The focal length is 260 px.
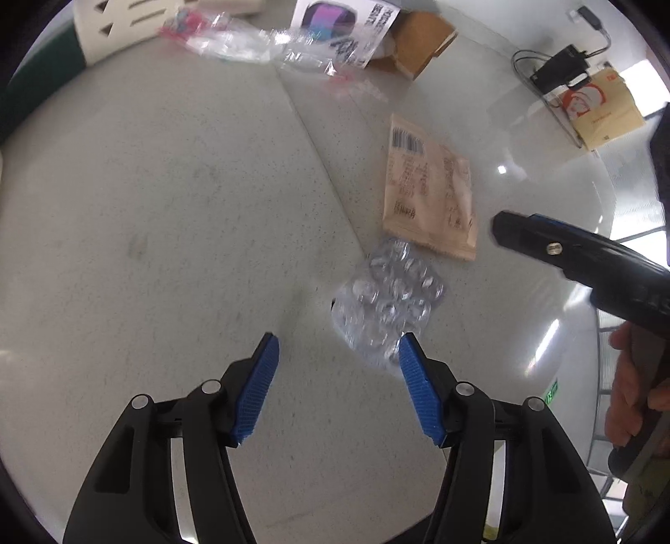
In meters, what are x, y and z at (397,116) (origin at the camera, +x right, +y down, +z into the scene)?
(0.047, -0.126, 0.172)

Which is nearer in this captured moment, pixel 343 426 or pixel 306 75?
pixel 343 426

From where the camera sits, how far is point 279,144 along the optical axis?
5.45 inches

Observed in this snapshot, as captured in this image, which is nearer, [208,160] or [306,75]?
[208,160]

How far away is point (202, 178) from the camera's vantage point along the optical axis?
0.398 ft

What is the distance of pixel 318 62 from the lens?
0.522ft

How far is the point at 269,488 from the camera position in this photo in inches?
4.15

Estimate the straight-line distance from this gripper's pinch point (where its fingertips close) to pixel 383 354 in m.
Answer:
0.029

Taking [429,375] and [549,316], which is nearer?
[429,375]

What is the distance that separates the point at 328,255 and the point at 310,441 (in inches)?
4.04

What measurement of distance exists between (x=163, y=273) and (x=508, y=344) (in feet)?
0.810

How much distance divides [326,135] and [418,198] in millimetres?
74

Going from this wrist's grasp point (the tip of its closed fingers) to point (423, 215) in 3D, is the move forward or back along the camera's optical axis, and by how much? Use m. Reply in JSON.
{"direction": "forward", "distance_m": 0.030}

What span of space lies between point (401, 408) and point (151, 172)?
20.4 centimetres

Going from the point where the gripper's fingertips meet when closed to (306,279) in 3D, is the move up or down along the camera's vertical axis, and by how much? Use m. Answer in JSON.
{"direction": "up", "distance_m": 0.033}

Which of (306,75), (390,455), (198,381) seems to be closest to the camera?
(198,381)

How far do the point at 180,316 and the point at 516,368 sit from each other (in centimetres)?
25.3

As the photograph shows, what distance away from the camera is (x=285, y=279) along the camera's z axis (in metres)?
0.128

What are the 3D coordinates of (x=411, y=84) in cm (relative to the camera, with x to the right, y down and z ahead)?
(7.1, -18.6, 19.0)

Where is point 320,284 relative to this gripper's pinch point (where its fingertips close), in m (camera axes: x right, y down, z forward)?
(-0.009, -0.030, 0.003)

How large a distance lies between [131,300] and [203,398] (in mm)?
77

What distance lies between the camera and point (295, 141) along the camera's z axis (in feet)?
0.466

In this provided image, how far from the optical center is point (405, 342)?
0.353ft

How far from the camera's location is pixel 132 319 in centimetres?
9.9

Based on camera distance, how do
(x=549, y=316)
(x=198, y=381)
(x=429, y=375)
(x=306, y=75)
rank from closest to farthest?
(x=429, y=375), (x=198, y=381), (x=306, y=75), (x=549, y=316)

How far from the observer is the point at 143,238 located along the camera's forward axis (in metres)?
0.107

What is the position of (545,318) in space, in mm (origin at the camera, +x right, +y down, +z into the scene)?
(217, 44, 203)
